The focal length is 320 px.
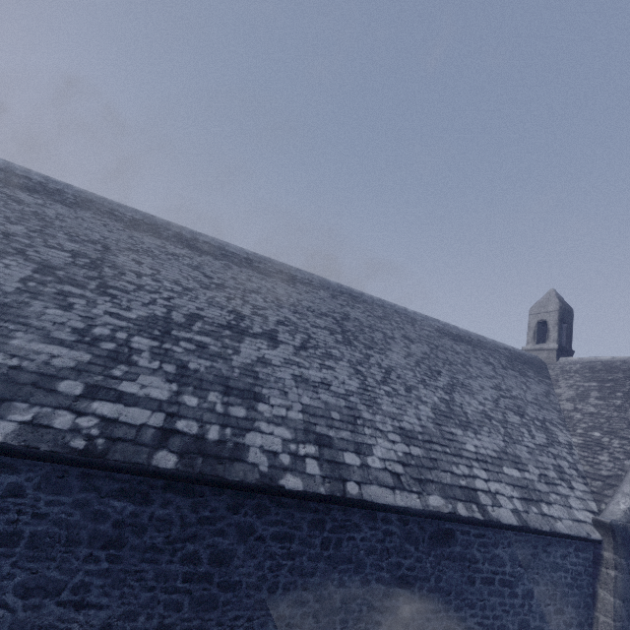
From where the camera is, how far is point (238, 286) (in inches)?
396

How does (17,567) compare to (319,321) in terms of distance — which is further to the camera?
(319,321)

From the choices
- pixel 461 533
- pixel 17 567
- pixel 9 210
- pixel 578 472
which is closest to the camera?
pixel 17 567

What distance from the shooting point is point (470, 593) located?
6188mm

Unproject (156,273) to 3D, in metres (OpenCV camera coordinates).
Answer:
(-4.44, -1.17, 8.80)

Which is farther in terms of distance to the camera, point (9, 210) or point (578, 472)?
point (578, 472)

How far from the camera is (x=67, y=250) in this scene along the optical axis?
26.4ft

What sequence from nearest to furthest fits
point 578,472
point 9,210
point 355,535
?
point 355,535 → point 9,210 → point 578,472

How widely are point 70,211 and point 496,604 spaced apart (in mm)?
14847

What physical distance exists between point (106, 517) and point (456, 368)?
1068 centimetres

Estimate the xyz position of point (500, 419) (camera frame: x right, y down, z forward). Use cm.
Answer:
(576, 325, 977)

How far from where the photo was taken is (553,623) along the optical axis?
675 cm

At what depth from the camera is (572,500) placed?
8031 millimetres

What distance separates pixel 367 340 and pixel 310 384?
369 cm

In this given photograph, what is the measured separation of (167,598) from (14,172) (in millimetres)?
12561

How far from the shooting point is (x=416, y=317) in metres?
14.3

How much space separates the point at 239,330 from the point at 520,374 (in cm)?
1223

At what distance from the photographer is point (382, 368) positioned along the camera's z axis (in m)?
9.32

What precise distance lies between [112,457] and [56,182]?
34.3 feet

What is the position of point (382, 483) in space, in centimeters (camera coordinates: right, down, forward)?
(128, 321, 600)

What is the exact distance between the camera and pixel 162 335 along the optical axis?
22.4 ft

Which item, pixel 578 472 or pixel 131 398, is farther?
pixel 578 472

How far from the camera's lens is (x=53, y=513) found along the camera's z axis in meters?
4.26
